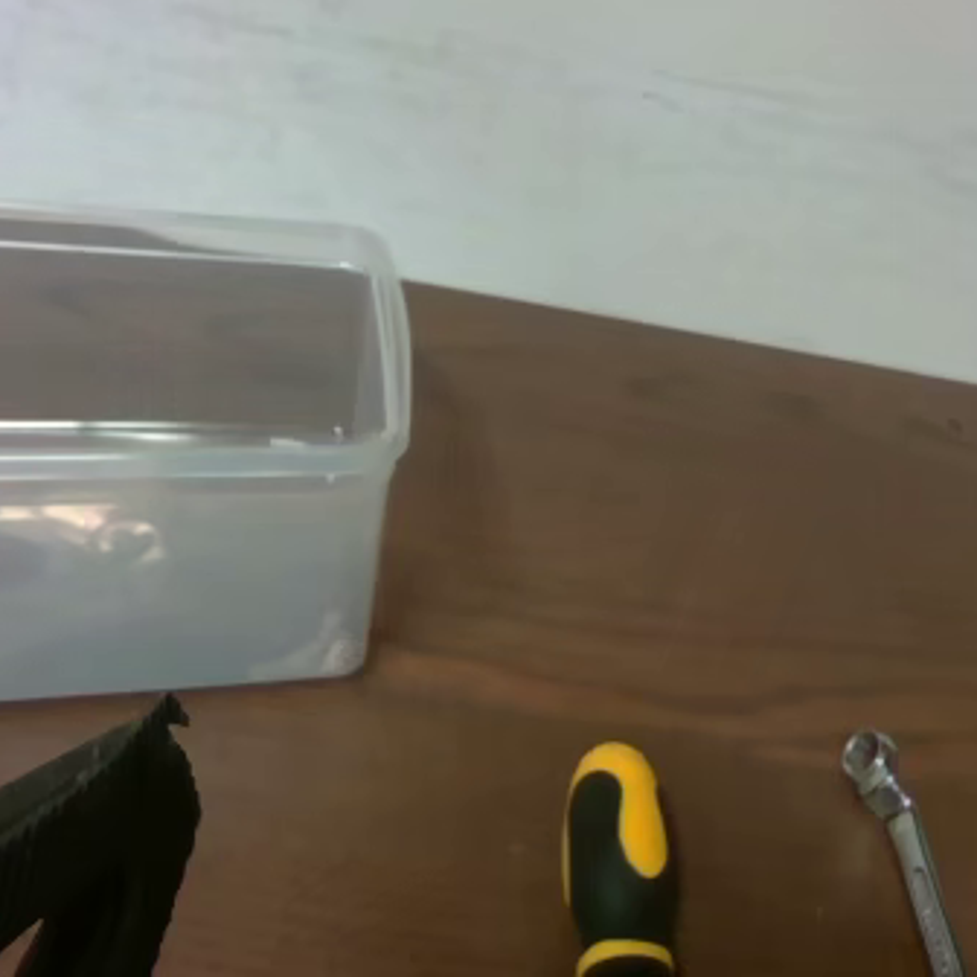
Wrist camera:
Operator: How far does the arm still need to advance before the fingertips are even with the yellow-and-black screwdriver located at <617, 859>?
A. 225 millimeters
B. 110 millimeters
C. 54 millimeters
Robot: B. 110 millimeters
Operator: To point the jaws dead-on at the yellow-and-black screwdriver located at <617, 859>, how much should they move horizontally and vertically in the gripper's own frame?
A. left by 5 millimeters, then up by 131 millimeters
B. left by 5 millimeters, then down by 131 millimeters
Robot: B. left by 5 millimeters, then down by 131 millimeters
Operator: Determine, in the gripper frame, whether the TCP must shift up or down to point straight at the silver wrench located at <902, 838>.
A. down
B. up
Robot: A. down
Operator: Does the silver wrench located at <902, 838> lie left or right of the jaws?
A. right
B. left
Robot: A. right
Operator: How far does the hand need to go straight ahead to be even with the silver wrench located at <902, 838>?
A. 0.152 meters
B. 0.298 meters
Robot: A. 0.152 meters
